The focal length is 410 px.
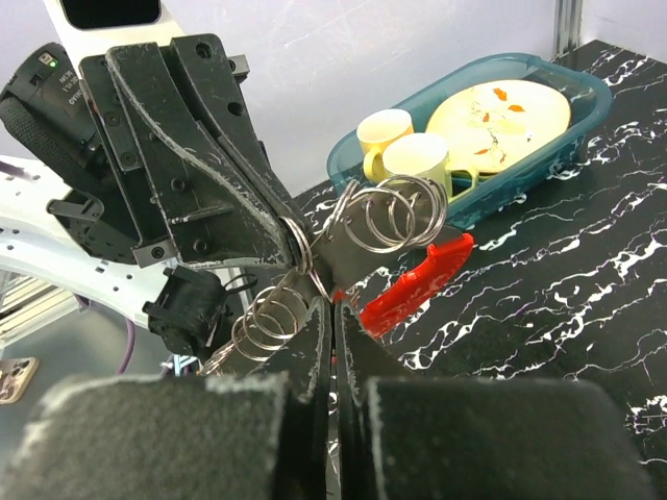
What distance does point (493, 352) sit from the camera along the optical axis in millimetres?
440

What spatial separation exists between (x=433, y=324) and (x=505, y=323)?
8.1 cm

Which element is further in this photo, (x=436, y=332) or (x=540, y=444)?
(x=436, y=332)

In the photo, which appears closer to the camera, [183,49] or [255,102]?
[183,49]

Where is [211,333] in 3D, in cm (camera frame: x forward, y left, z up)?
(46.4, 14.4, -9.0)

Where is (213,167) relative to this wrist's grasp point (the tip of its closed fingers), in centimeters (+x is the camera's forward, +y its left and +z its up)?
(0.4, 4.5, 5.2)

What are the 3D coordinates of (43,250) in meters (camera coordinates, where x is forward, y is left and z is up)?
(0.409, 0.298, 0.004)

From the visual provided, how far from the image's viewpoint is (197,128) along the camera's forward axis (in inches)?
6.51

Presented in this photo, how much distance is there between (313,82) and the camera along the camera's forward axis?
0.67 m

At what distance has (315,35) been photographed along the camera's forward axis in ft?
2.05

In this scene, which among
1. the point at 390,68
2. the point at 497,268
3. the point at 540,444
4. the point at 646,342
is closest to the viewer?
the point at 540,444

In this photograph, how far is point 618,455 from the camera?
0.100 feet

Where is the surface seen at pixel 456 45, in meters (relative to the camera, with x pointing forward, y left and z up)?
(0.711, -0.210, 0.367)

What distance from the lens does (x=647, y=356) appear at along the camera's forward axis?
1.271 feet

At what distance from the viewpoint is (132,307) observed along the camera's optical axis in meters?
0.43

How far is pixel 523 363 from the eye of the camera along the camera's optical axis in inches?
16.62

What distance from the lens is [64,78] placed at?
0.23 m

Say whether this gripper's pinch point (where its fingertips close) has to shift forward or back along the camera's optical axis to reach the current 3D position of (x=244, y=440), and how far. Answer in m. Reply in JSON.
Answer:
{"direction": "back", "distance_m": 0.113}

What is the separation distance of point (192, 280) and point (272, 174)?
0.34 meters

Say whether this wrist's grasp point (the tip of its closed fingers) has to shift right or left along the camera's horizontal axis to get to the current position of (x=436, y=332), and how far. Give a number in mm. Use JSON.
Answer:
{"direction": "right", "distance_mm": 117}

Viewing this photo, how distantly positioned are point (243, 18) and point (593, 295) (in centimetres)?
57.9

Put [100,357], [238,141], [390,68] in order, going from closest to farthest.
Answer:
[238,141] < [100,357] < [390,68]

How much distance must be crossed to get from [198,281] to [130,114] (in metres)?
0.31

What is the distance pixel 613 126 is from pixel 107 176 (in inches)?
25.64

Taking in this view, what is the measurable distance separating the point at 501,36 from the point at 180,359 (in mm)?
767

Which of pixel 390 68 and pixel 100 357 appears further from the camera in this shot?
pixel 390 68

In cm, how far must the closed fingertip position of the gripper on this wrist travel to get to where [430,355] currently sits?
34.2
